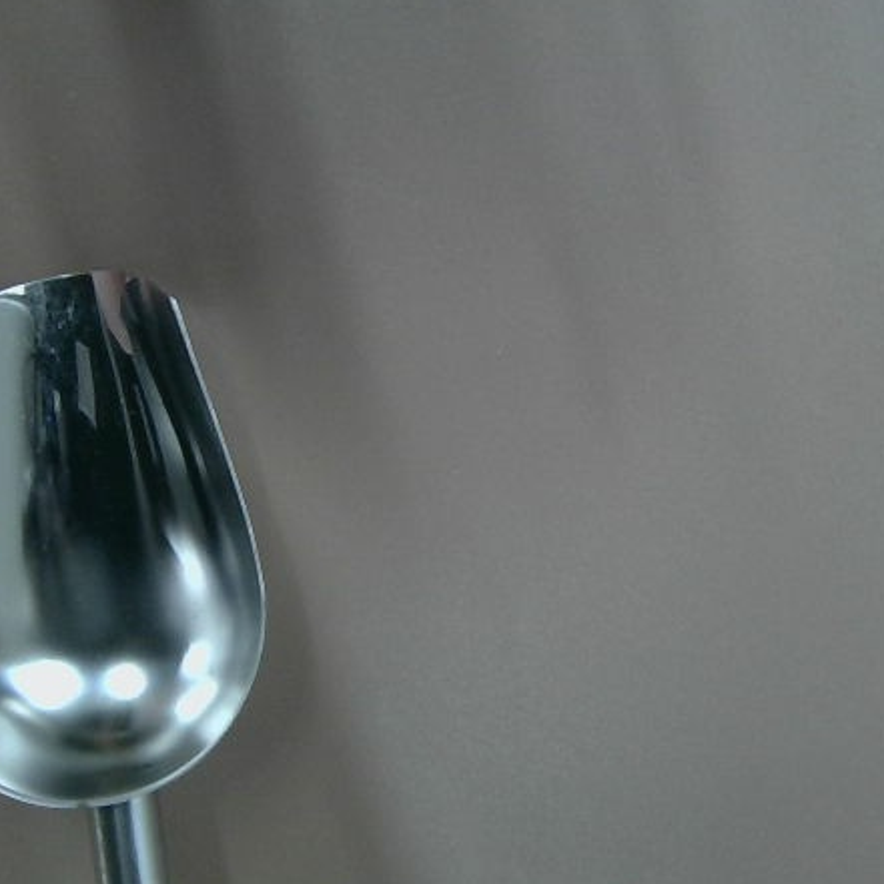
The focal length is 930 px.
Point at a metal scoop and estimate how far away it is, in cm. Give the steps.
Position in the image: (85, 620)
Endpoints: (85, 275), (85, 804)
Apparent span = 804 − 275 = 529 px
Real span ≈ 14.6 cm
Depth = focal length × real span ÷ apparent span = 930 × 14.6 ÷ 529 = 25.7 cm
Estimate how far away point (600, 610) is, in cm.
29.5
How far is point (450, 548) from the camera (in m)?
0.290
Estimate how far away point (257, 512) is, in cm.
28.7
